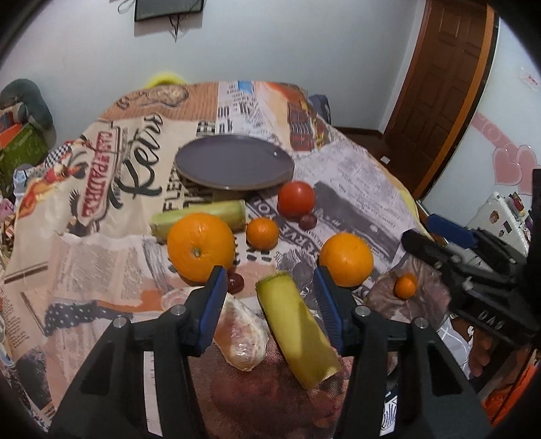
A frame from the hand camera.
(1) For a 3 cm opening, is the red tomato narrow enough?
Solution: No
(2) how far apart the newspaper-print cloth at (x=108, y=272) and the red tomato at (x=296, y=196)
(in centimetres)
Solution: 25 cm
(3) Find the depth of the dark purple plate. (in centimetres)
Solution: 34 cm
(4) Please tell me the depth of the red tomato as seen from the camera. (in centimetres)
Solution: 26 cm
